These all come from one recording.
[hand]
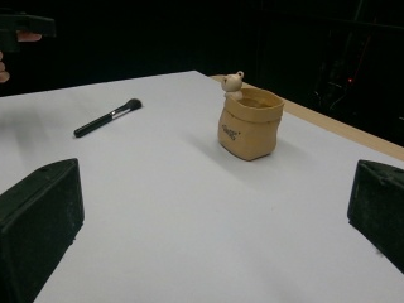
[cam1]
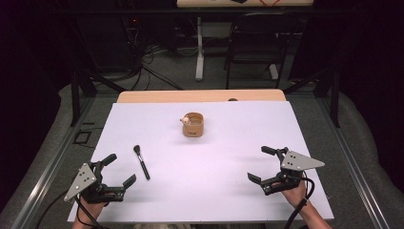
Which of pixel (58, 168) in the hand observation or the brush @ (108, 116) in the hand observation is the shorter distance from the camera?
pixel (58, 168) in the hand observation

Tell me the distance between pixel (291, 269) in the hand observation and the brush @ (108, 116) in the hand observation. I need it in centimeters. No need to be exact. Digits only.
36

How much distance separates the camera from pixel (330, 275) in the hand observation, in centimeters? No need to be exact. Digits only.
22

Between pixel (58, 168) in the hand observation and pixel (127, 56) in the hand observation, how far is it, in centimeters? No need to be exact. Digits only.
100

